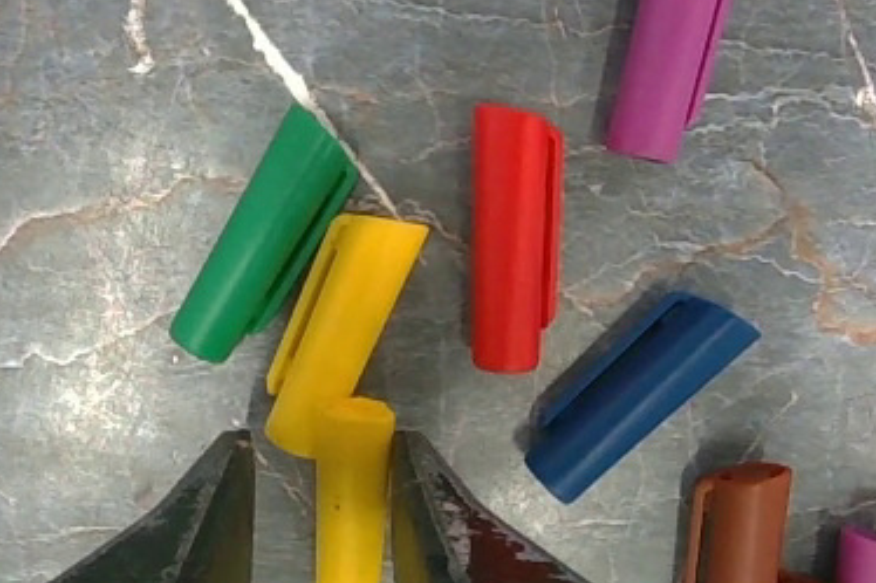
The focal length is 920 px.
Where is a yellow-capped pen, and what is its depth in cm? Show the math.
Position in the image: (364, 256)
Edges: (280, 445), (383, 219)
Span in pixels = √((383 - 280)² + (445 - 219)²) = 248 px
True span ≈ 4.0 cm
Depth = focal length × true span / span in pixels = 920 × 4.0 / 248 = 14.8 cm
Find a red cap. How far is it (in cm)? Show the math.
Position in the image: (516, 148)
Edges: (513, 371), (518, 111)
Span in pixels = √((518 - 513)² + (371 - 111)²) = 260 px
True span ≈ 4.0 cm
Depth = focal length × true span / span in pixels = 920 × 4.0 / 260 = 14.2 cm
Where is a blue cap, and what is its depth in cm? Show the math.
Position in the image: (678, 350)
Edges: (534, 474), (724, 307)
Span in pixels = √((724 - 534)² + (474 - 307)²) = 253 px
True span ≈ 4.0 cm
Depth = focal length × true span / span in pixels = 920 × 4.0 / 253 = 14.5 cm
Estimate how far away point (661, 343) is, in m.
0.146
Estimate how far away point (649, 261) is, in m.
0.152
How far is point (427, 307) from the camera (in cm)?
15.4
